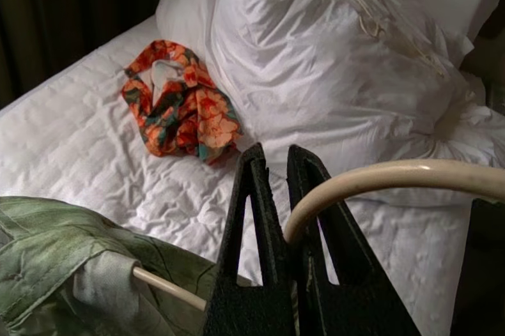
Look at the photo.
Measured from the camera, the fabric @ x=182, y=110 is 100.4 cm away.
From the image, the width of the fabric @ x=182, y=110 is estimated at 22.8 cm.
